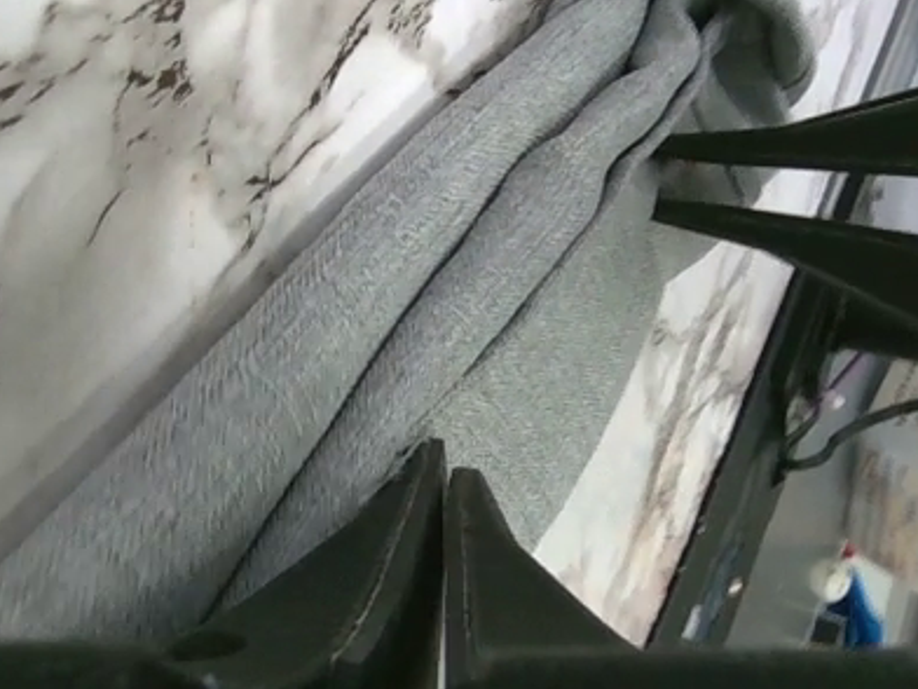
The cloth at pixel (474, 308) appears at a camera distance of 0.15 metres.
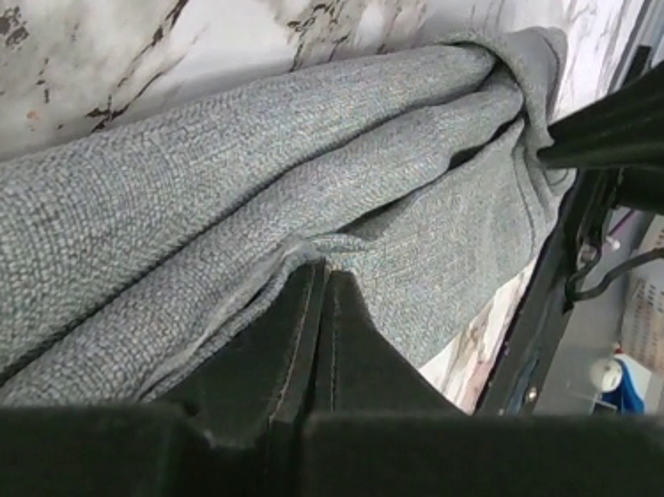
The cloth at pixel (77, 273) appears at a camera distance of 0.09 metres.
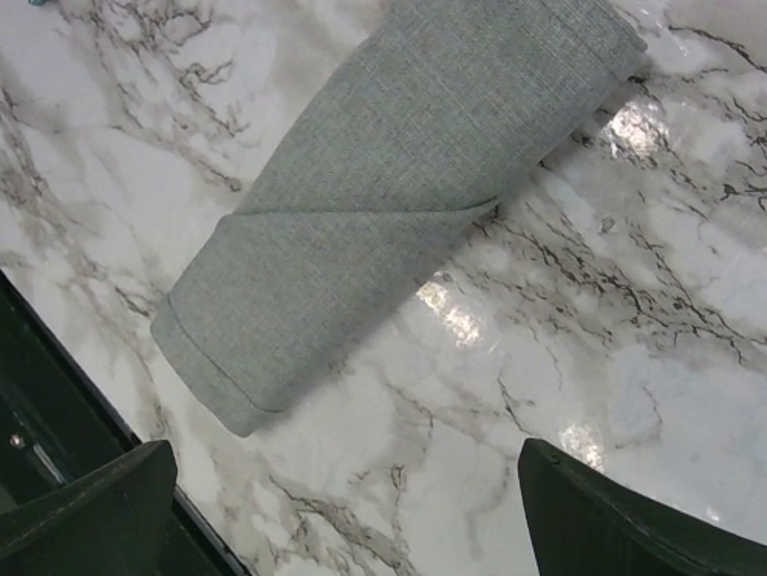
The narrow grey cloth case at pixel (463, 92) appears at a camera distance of 0.23 metres.
